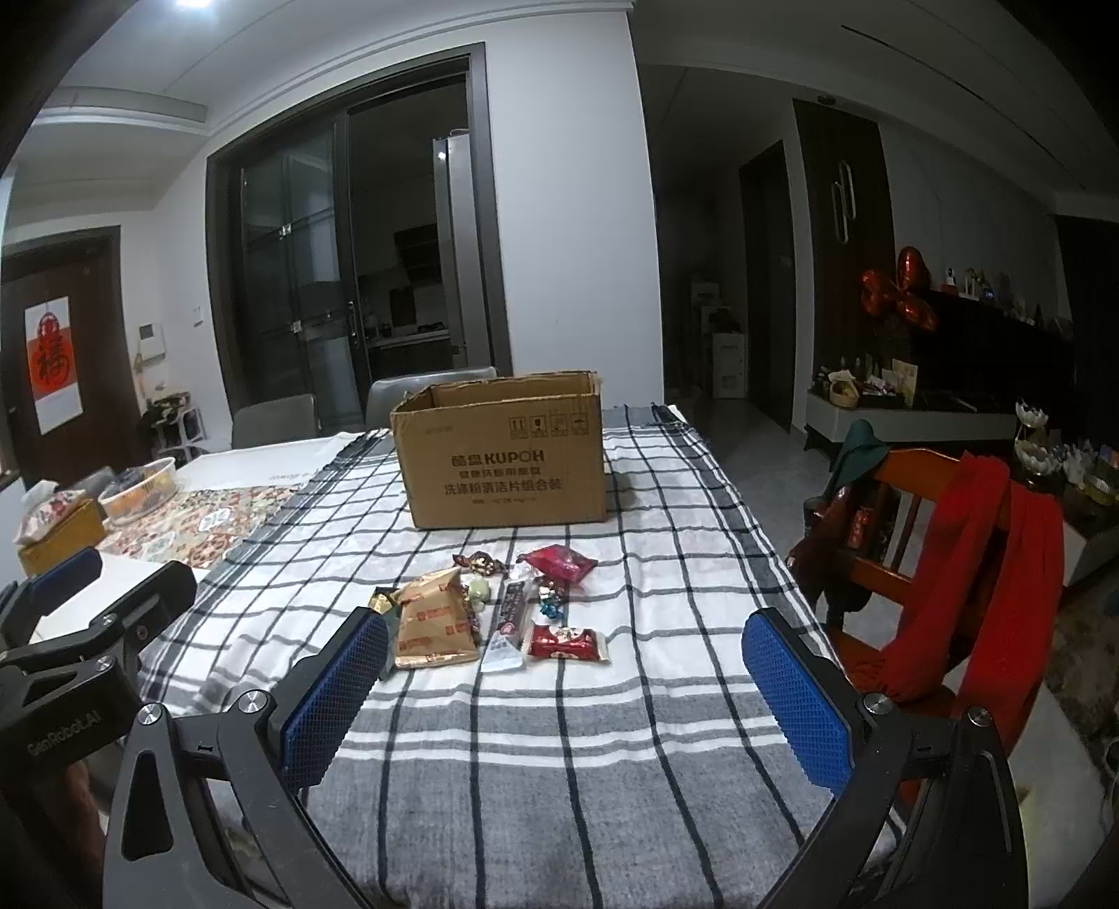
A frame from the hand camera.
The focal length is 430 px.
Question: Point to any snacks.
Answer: (510, 618)

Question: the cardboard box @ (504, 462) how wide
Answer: Around 23.3 cm.

